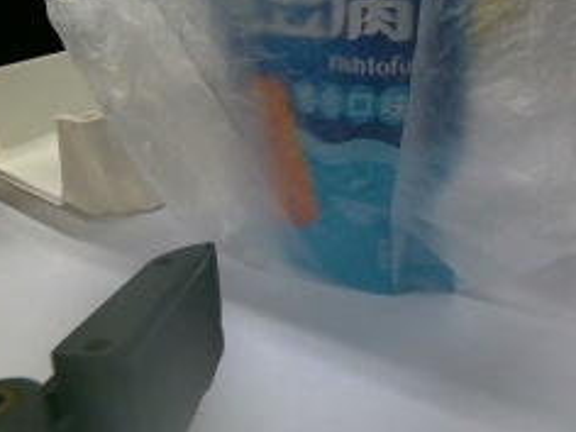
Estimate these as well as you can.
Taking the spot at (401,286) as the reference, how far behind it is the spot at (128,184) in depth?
12.7cm farther.
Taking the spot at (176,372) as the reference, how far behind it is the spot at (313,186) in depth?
18.1cm farther.
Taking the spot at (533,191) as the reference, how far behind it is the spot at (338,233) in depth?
5.2cm farther.
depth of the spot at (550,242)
I'd estimate 22.6cm.
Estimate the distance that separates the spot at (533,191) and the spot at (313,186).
Somewhere around 10.4cm.
